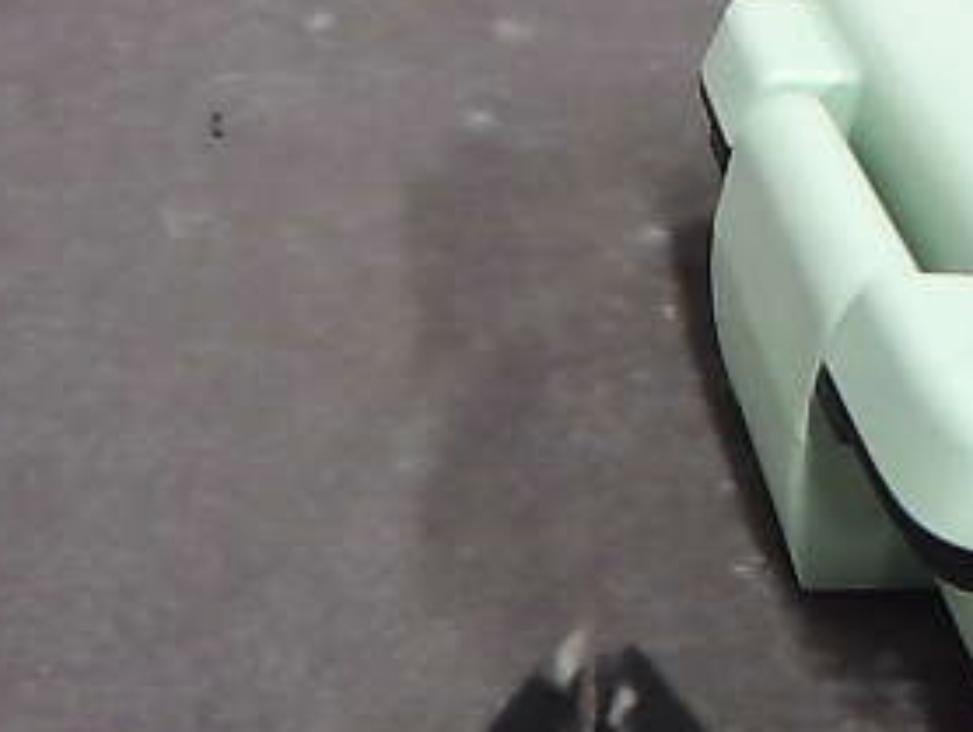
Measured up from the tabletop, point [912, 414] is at 0.07m.
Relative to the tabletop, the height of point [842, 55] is 0.08m.
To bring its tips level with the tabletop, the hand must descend 0.12m.
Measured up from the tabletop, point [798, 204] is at 0.07m.
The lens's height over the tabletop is 0.21m.
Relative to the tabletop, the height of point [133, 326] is 0.00m.
